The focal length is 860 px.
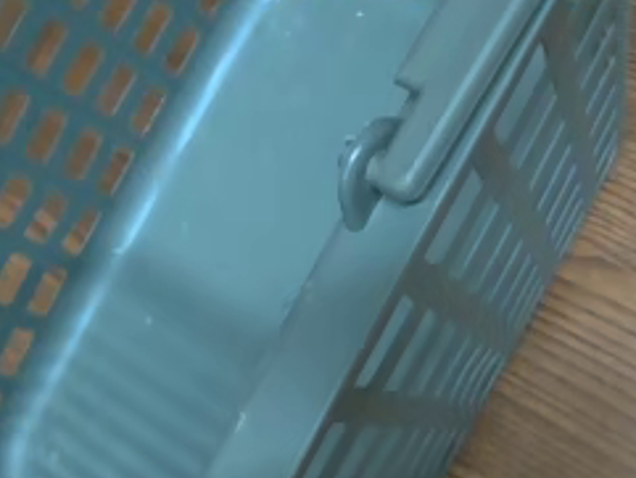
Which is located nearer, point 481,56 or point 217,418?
point 481,56

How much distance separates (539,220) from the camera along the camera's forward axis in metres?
0.299

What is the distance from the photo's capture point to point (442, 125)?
151 millimetres

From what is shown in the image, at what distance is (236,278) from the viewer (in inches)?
18.32

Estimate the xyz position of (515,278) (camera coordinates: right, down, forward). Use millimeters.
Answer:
(73, 15, 311)

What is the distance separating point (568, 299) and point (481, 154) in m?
0.220

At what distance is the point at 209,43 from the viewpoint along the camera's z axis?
49.2 centimetres

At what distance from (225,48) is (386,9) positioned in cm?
9.3

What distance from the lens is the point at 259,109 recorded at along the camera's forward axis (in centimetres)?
48.5

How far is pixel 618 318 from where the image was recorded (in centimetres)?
39.0

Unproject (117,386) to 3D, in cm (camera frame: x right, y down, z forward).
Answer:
(-10.7, 8.1, 48.0)

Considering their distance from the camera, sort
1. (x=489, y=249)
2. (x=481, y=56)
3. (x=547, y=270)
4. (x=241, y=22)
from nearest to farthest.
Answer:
(x=481, y=56), (x=489, y=249), (x=547, y=270), (x=241, y=22)

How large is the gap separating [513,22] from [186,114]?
361mm

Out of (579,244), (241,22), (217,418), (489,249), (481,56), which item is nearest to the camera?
(481,56)

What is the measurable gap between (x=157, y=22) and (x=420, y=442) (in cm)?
26.3

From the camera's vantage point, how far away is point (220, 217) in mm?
479

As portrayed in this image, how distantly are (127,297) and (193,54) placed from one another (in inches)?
5.36

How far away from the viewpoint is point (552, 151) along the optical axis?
26.7 cm

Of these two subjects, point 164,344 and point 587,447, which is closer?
point 587,447

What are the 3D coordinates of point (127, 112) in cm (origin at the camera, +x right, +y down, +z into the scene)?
(-9.5, -6.4, 46.8)

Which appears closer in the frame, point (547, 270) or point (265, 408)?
point (265, 408)

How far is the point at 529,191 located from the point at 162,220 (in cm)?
27.4

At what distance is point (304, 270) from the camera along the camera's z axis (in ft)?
1.477
